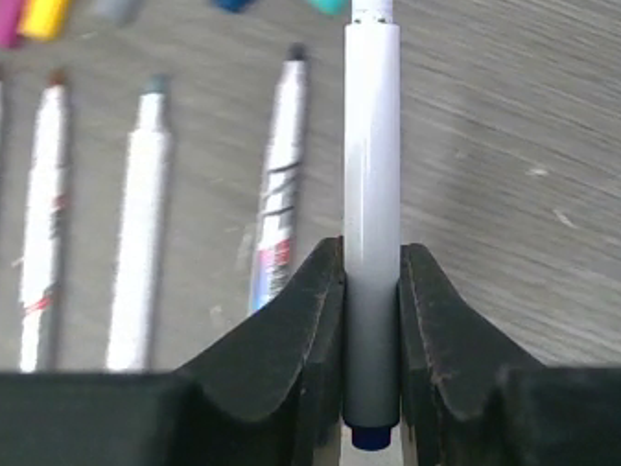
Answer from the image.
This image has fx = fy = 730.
[request] what is distance between the point at (303, 113) and the point at (78, 139)
Answer in inches. A rough figure will do.
[reply] 3
[request] Kindly provide the distance between the point at (6, 118) and the point at (11, 275). Answer in inches. A rough figure will do.
[reply] 2
[request] What's the range from the camera to the point at (481, 229) (inches)? A rough figure will do.
[reply] 10
[request] What's the depth to the point at (395, 220) (inches)? A rough figure will do.
[reply] 5
[request] At what distance from the camera does the point at (303, 113) appear (inches)? A rough figure will do.
[reply] 10
[request] Straight-line distance, the point at (481, 229) to the point at (74, 277) (inches)? A rough figure will do.
[reply] 6
[request] What is the distance between the camera and the point at (6, 118) (inches)? A rough figure will do.
[reply] 11
